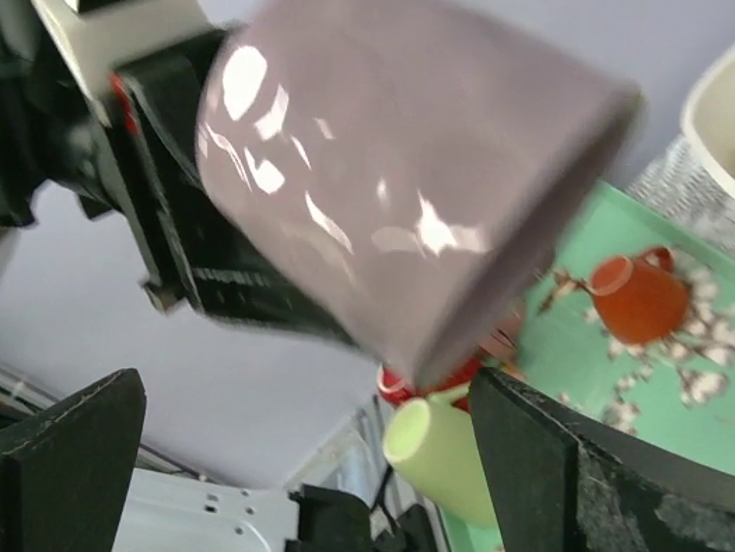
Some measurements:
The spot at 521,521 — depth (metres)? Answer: 0.116
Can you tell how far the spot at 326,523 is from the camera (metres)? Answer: 0.455
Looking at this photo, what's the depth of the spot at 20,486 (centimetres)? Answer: 8.1
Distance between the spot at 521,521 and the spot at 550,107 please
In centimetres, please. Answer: 7.8
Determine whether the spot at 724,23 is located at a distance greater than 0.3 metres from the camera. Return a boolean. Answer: True
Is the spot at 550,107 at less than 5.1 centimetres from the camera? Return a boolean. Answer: False
